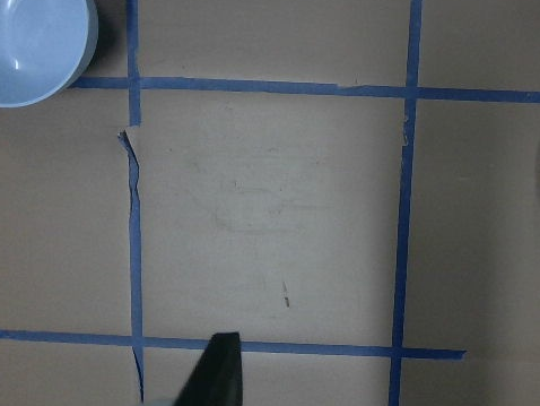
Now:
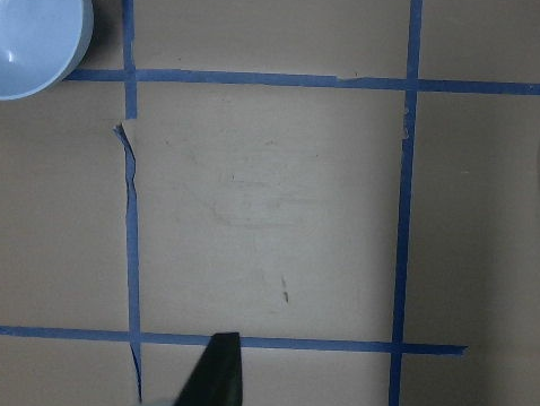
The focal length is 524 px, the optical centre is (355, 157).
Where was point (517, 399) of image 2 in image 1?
[516, 404]
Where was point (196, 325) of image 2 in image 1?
[197, 329]
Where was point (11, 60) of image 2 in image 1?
[18, 68]
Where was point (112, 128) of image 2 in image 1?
[116, 135]
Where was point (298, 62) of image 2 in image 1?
[300, 70]
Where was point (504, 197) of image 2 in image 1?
[502, 203]
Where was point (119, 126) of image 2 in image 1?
[122, 132]
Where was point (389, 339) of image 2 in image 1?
[389, 344]
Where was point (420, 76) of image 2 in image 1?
[420, 84]
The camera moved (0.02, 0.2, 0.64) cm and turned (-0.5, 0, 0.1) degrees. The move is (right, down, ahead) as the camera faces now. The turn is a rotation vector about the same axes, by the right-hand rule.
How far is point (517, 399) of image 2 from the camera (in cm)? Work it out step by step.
Match in image 1: (516, 404)
Lens distortion: small
With the camera's turn undone = (516, 404) rotated by (0.5, 0, -0.1) degrees = (516, 398)
Disparity in x = 516 - 517 = -1 px, too small to triangulate
Depth ≈ 48.7 cm
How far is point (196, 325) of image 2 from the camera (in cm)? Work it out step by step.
Match in image 1: (197, 329)
Lens distortion: small
With the camera's turn undone = (197, 329) rotated by (0.5, 0, -0.1) degrees = (198, 324)
Disparity in x = 198 - 196 = 2 px, too small to triangulate
Depth ≈ 48.0 cm
